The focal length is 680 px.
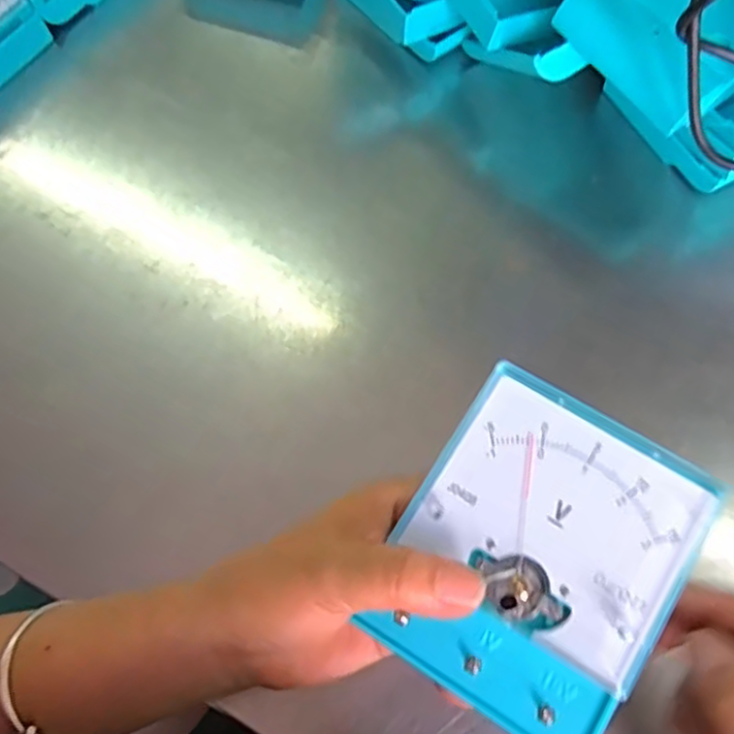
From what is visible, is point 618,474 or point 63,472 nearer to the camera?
point 618,474

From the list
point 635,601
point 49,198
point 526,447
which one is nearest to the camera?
point 635,601

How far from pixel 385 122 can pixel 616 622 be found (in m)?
0.363

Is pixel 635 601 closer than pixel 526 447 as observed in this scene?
Yes

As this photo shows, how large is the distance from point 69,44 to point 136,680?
17.80 inches

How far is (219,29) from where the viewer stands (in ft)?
1.688

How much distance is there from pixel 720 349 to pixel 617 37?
0.622ft

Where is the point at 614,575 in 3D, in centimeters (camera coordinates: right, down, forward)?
(9.0, 7.6, 23.5)

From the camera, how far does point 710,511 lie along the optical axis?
0.766 ft

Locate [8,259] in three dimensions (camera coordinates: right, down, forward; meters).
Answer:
(-0.216, -0.065, 0.441)

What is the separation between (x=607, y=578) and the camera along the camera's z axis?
0.235m

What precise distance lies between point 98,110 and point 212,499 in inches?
11.40

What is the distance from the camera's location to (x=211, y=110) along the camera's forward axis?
48.3cm

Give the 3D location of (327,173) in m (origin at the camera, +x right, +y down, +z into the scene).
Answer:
(-0.024, -0.125, 0.444)

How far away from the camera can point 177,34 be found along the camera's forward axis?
1.697 ft

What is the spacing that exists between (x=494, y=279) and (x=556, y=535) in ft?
0.682

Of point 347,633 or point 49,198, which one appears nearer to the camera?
point 347,633

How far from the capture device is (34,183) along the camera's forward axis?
0.457 meters

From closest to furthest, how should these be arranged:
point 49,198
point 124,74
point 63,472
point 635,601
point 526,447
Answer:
point 635,601 < point 526,447 < point 63,472 < point 49,198 < point 124,74

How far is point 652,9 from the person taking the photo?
1.215 feet

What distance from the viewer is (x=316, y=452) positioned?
1.254 feet

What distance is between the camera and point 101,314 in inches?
16.40

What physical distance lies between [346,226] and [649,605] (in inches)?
11.20
